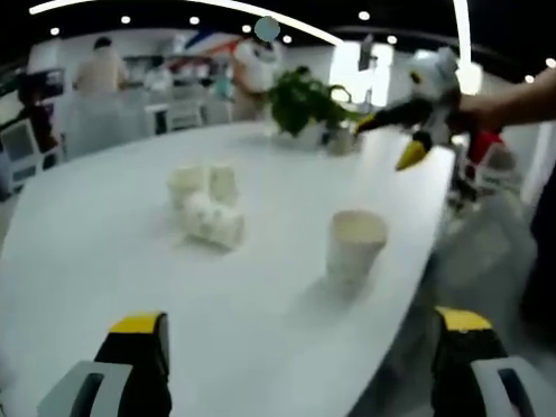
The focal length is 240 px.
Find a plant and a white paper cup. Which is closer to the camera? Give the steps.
Plant: at (299, 99), depth ≈ 75.3 cm
White paper cup: at (357, 231), depth ≈ 27.8 cm
Depths: 27.8 < 75.3
Closer to the camera: white paper cup
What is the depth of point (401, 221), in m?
0.49
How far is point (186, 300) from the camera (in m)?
0.26
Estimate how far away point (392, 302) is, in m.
0.29
